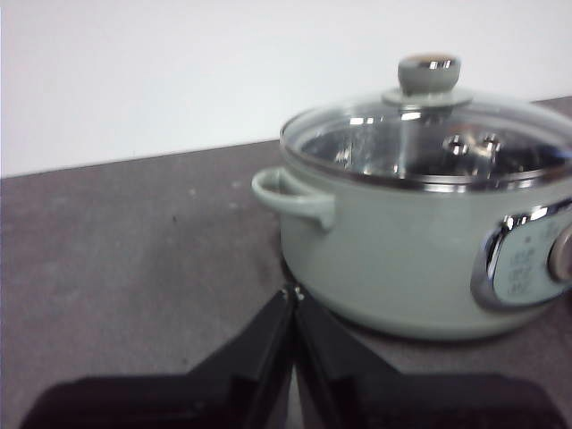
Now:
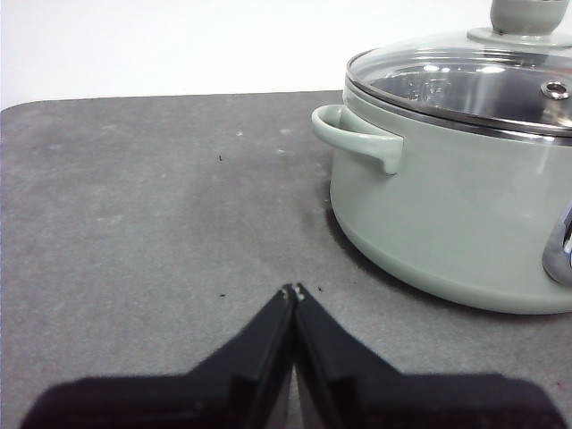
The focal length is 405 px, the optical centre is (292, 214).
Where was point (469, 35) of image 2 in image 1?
[383, 99]
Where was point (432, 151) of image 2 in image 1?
[360, 205]
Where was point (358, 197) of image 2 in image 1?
[305, 249]
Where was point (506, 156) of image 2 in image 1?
[421, 205]
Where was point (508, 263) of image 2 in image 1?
[441, 297]
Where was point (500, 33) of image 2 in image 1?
[409, 94]
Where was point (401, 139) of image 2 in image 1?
[333, 198]
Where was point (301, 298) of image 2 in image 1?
on the gripper
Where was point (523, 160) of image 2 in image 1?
[436, 207]
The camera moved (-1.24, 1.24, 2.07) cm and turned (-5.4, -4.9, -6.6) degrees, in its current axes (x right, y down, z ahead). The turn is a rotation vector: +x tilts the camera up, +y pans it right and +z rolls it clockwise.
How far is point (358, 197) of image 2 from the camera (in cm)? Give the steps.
Same point in image 1: (305, 249)
Lens distortion: small
Corrected for the turn = (305, 249) rotated by (5.4, 4.9, 6.6) degrees = (338, 214)
Shift in x = 338 − 358 = -20 px
Pixels from centre = 338 − 292 = 46 px
Depth = (focal length × move right − pixels from centre × move ahead) / shift = (405 × (-1.24) − 46 × 2.07) / (-20) = (-502.2 − 95.22) / (-20) = -597.42 / (-20) = 29.9 cm
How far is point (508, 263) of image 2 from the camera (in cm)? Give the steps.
Same point in image 1: (441, 297)
Lens distortion: small
Corrected for the turn = (441, 297) rotated by (5.4, 4.9, 6.6) degrees = (470, 279)
Shift in x = 470 − 508 = -38 px
Pixels from centre = 470 − 292 = 178 px
Depth = (focal length × move right − pixels from centre × move ahead) / shift = (405 × (-1.24) − 178 × 2.07) / (-38) = (-502.2 − 368.46) / (-38) = -870.66 / (-38) = 22.9 cm
